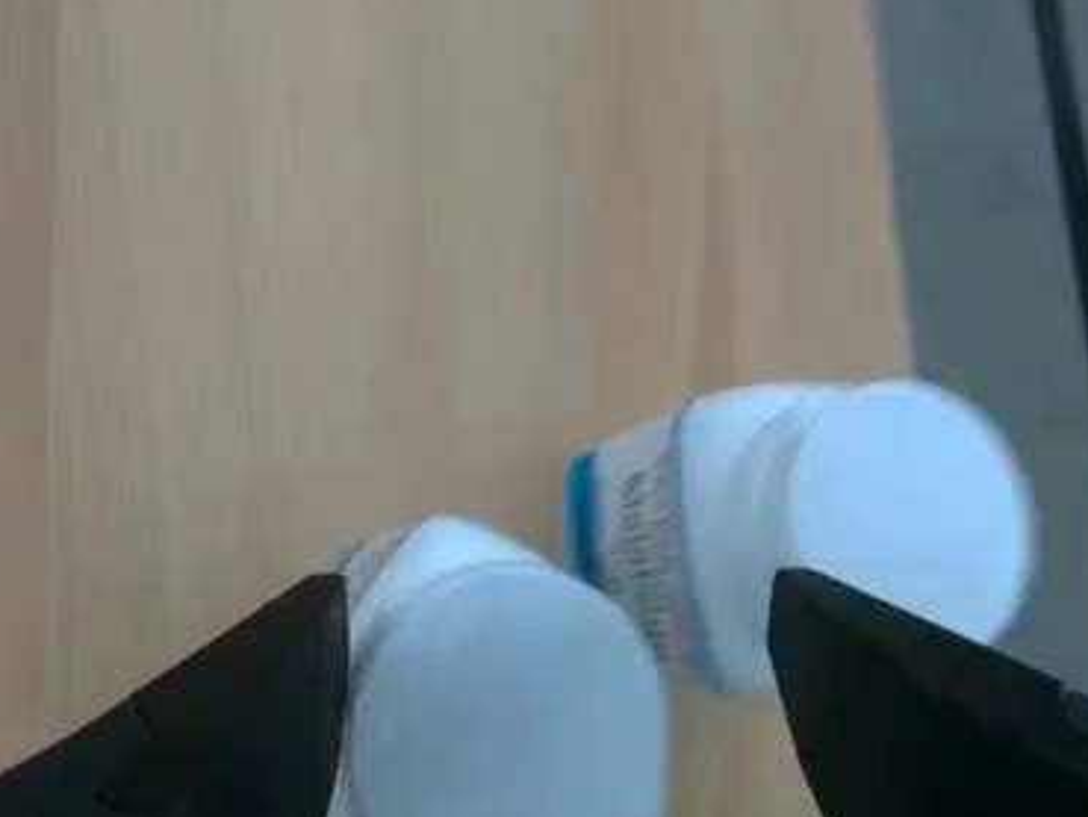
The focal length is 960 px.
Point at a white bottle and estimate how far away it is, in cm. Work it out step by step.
Pixel: (499, 794)
Opposite edges: (349, 708), (664, 728)
Size in the image = √((664 − 349)² + (728 − 708)²) = 316 px
True size ≈ 3.0 cm
Distance = focal length × true size ÷ size in the image = 960 × 3.0 ÷ 316 = 9.1 cm
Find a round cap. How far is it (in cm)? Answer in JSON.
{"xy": [903, 502], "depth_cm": 12.8}
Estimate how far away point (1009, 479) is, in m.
0.13
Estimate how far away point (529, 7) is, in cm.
21.4
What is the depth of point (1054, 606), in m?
1.39
